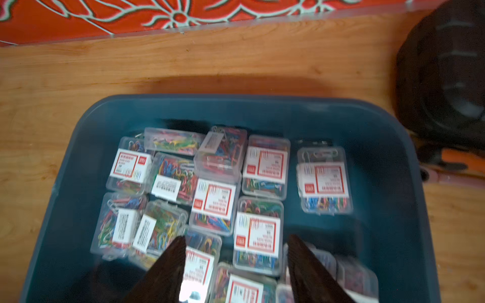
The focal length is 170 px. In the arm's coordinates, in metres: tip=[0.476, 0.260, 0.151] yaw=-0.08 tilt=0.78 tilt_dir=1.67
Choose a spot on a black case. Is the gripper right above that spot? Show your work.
Black case: pixel (433, 74)
Going straight down, the gripper lands at: (253, 225)
Offset right in the image ≈ 0.188 m
Offset up in the image ≈ 0.141 m
Image right, in the arm's axes = (cos(yaw), sin(yaw)) = (cos(-0.08), sin(-0.08)) = (0.997, -0.080)
Image up, in the arm's axes = (-sin(yaw), cos(yaw)) = (0.080, 0.997)
Move = offset right · image right + offset up · image up = 0.188 · (0.997, -0.080) + 0.141 · (0.080, 0.997) = (0.199, 0.126) m
Target = tip + move = (0.476, 0.260) + (0.199, 0.126) = (0.675, 0.386) m
Length of the move = √(0.199² + 0.126²) = 0.236 m
Lined up (within 0.02 m)? 0.236 ≥ 0.02, so no
